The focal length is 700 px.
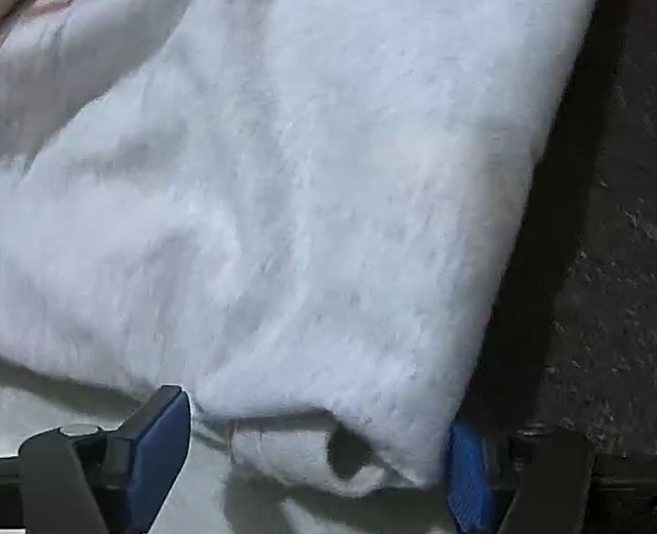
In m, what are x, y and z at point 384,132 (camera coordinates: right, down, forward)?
(0.013, -0.031, 0.164)

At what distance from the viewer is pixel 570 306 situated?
0.543ft

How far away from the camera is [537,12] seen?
17.5cm

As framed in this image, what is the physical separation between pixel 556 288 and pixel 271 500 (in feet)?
0.285

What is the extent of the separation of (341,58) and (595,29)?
3.94 inches

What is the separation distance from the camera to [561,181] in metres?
0.190

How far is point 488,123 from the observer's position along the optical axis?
0.158m

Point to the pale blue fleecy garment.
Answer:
(281, 161)

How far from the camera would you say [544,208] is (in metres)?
0.186

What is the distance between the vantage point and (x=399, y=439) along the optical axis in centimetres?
12.2

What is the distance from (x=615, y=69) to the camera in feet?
0.679

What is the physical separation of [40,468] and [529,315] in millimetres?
122

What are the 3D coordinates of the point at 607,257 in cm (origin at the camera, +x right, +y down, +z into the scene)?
(7.0, -0.2, 16.9)

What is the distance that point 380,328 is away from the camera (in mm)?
134
